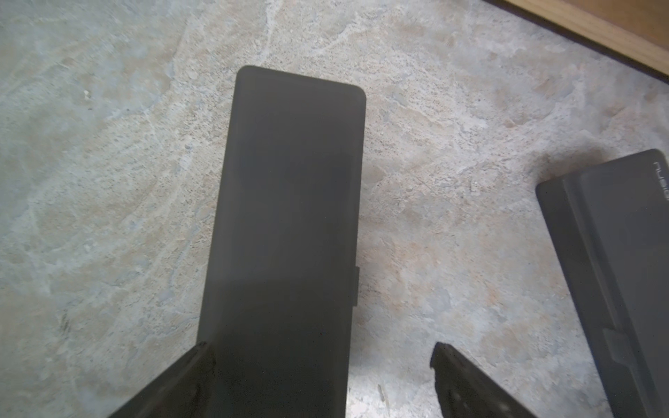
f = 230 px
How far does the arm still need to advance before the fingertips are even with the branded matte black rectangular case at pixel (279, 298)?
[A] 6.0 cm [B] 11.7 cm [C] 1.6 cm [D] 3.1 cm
C
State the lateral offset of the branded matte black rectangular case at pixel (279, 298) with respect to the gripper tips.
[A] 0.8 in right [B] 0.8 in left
B
